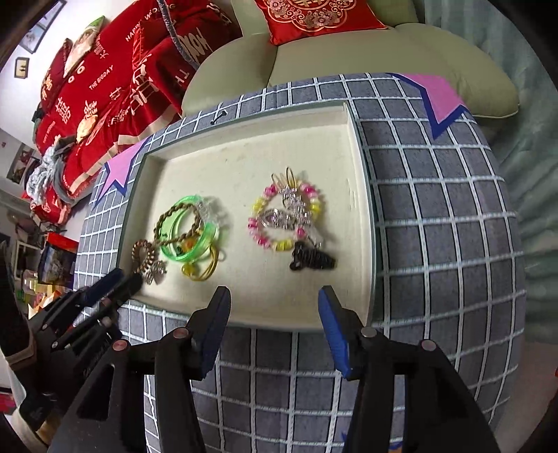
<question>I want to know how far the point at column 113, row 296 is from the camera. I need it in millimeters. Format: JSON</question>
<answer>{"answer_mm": 134}</answer>
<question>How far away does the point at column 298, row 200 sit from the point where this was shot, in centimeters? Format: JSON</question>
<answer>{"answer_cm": 19.0}</answer>
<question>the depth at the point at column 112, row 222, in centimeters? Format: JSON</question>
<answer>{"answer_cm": 30.6}</answer>
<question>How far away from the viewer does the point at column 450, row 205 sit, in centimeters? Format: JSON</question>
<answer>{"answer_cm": 15.2}</answer>
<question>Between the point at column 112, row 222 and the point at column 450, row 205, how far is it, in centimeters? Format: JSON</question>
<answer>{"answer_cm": 48.4}</answer>
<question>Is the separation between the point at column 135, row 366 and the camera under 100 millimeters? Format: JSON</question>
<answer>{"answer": true}</answer>
